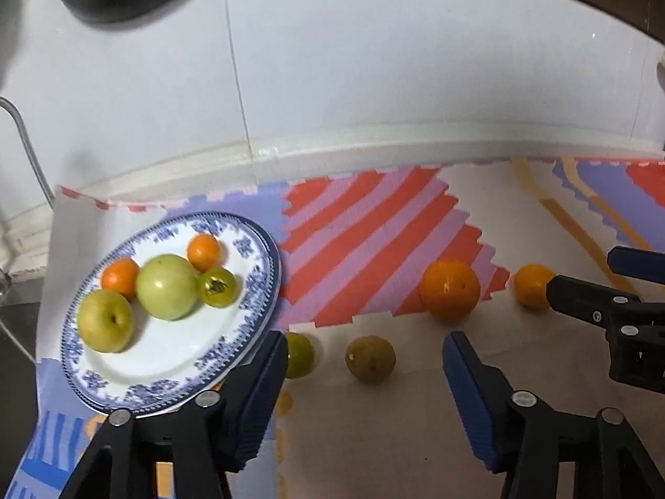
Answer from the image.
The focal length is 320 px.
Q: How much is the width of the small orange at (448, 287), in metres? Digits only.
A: 0.040
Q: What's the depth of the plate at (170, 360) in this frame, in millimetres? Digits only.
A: 186
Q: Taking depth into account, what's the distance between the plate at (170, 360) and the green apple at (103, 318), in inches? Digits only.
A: 2.3
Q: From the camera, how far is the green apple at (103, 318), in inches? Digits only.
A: 6.6
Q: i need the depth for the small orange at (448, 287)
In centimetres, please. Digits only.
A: 19.5
